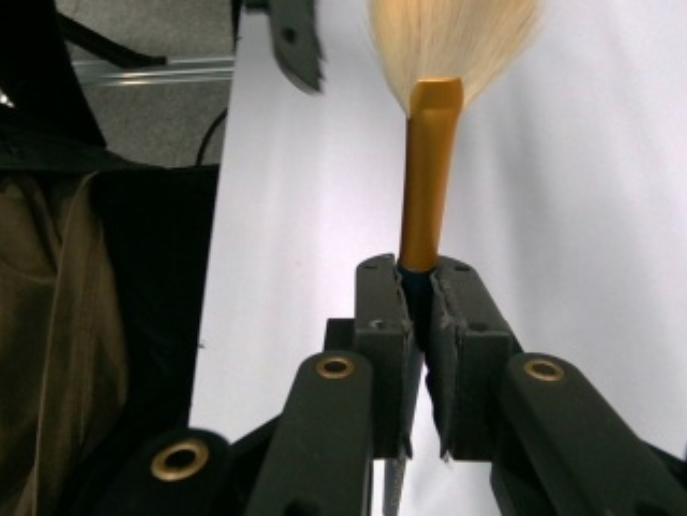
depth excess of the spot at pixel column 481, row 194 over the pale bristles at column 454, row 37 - 6.3 inches
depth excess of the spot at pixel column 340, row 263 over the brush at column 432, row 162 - 5.7 inches
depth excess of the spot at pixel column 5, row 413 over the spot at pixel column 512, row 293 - 1.8 inches
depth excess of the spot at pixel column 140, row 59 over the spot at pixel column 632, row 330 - 35.8 inches
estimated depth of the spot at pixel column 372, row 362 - 3.1 inches
